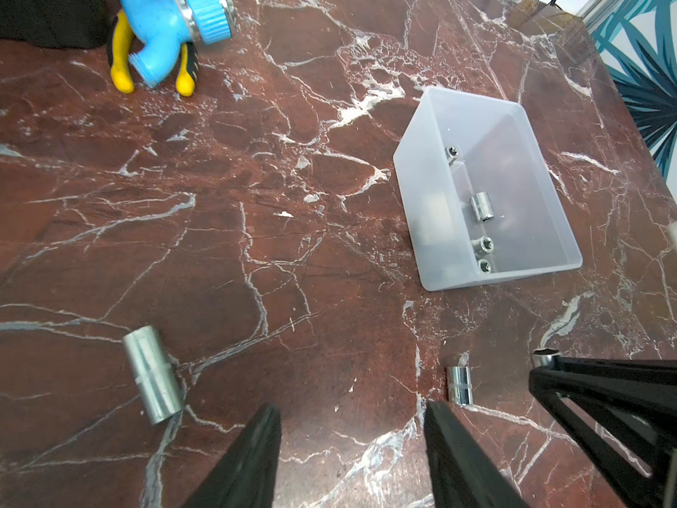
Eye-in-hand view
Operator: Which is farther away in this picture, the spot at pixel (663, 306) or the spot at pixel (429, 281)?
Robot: The spot at pixel (663, 306).
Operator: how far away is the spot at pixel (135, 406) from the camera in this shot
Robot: Approx. 16.4cm.
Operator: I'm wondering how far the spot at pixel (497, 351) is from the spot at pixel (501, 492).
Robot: Approx. 22.2cm.
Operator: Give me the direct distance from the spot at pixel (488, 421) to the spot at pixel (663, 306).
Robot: Approx. 32.8cm.
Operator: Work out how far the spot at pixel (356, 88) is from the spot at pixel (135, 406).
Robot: Approx. 30.1cm.
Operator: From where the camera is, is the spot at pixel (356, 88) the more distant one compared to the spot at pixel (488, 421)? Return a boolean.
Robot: True
